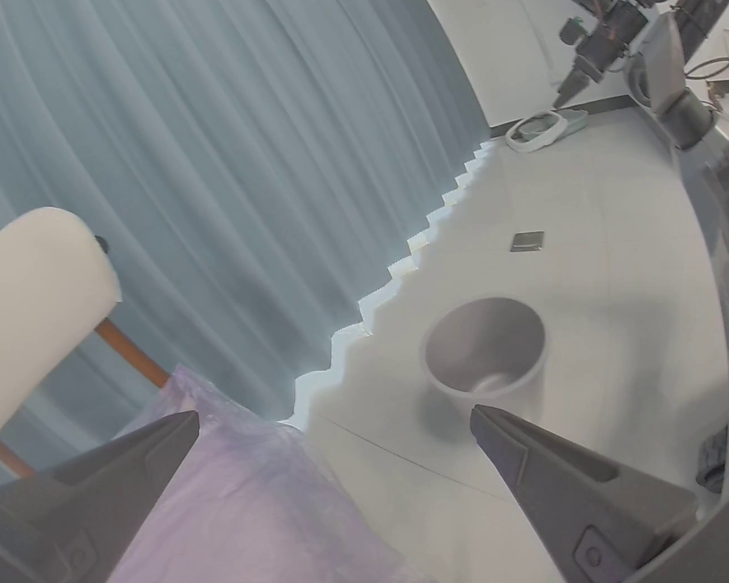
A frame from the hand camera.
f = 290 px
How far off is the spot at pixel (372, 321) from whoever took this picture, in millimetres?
Around 1082 millimetres.
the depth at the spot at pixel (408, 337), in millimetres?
About 933 millimetres.
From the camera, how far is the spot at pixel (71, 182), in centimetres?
Approximately 39.4 centimetres.
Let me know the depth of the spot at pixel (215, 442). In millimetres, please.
Somewhere near 280 millimetres.
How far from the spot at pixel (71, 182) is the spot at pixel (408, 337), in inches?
That's roughly 39.1 inches.
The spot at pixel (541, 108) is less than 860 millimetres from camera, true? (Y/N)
N
